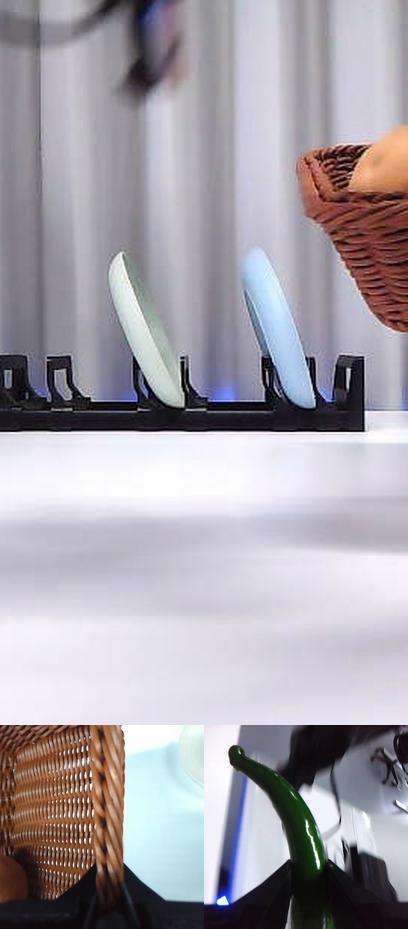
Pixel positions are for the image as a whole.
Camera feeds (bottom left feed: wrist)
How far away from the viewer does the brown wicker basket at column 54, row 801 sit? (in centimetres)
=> 19.8cm.
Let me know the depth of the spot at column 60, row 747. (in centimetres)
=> 19.2cm.
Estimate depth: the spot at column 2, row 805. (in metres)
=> 0.239m.
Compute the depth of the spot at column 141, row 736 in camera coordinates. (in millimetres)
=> 389mm.
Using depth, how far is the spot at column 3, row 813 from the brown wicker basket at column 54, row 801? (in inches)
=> 3.3in.
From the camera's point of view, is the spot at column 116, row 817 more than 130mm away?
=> No.
